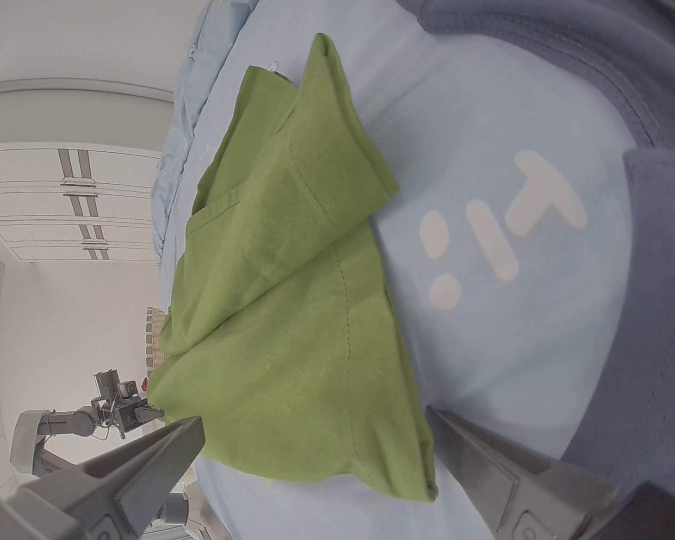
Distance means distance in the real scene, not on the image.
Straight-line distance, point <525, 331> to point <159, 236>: 125.6 centimeters.
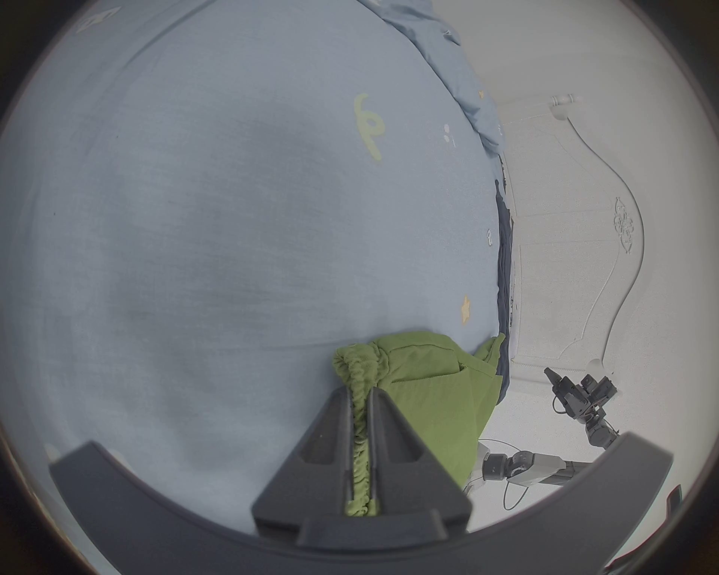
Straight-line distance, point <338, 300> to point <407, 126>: 16.7 centimeters.
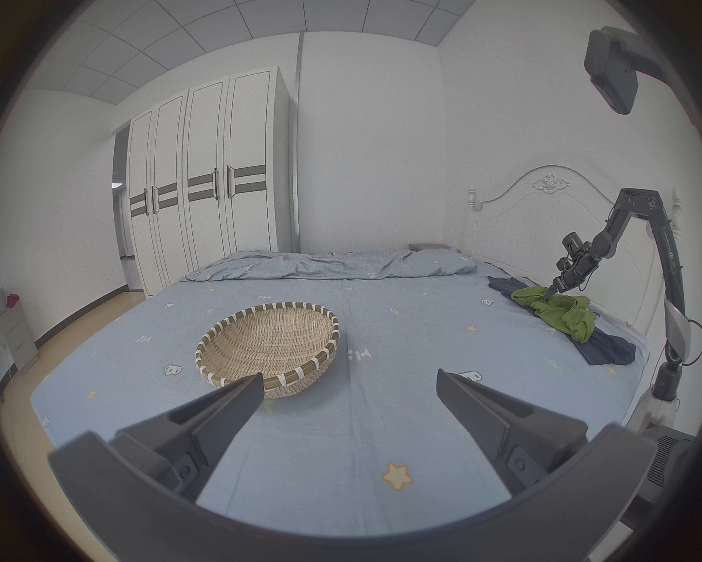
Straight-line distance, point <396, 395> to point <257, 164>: 150.7 centimeters.
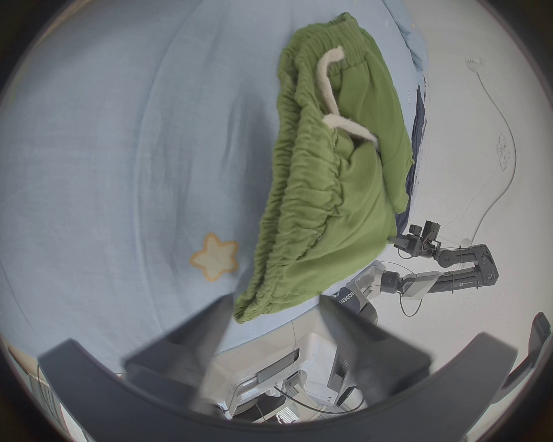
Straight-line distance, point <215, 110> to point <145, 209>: 6.6 centimeters.
